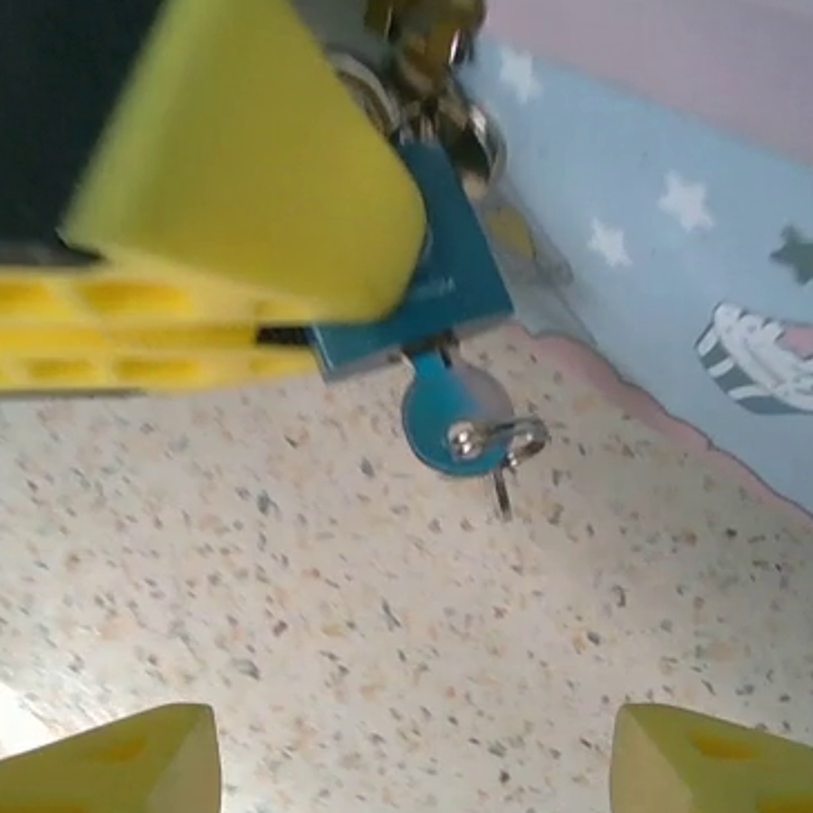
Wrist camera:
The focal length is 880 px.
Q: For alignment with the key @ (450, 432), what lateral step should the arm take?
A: Right 0.2 in.
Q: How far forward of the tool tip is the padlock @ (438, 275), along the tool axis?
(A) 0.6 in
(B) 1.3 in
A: B
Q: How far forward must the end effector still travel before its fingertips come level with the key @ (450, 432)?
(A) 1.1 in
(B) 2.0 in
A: A
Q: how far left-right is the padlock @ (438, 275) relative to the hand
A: Right 0.1 in.
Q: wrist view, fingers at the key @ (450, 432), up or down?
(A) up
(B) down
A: A
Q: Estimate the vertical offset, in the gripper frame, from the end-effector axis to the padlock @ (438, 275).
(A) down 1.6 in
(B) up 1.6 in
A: B
